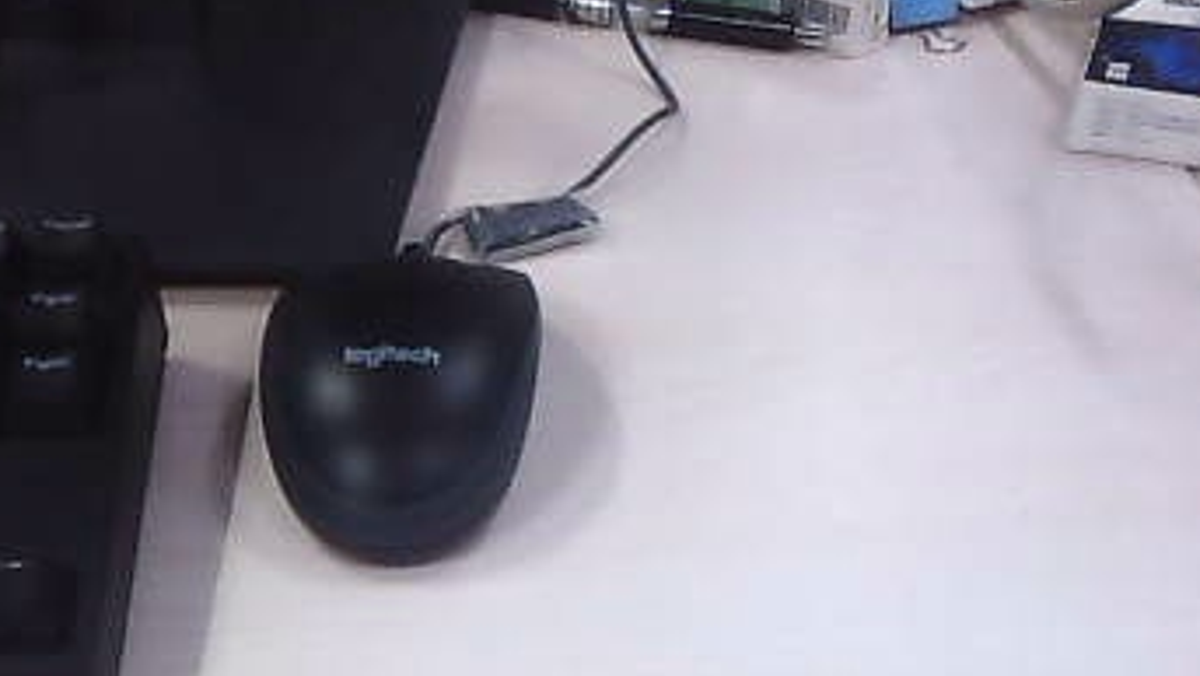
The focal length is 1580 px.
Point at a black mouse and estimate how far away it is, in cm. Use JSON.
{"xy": [400, 359], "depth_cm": 32.9}
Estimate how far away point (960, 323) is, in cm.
40.2
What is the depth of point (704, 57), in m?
0.55
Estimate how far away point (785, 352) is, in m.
0.39
